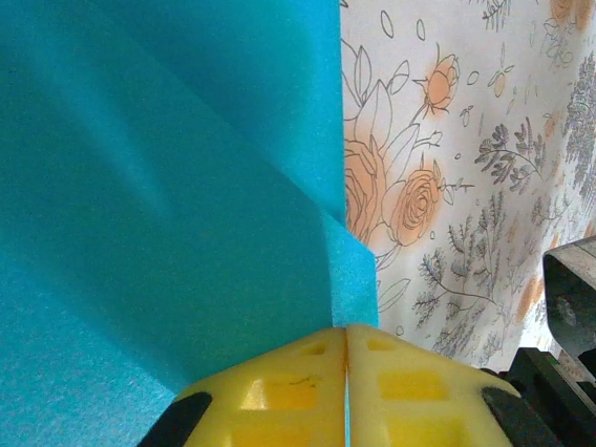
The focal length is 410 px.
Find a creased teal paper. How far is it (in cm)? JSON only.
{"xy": [145, 215], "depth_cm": 5.9}
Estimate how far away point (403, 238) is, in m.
0.133
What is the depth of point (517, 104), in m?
0.181
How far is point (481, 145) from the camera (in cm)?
16.1
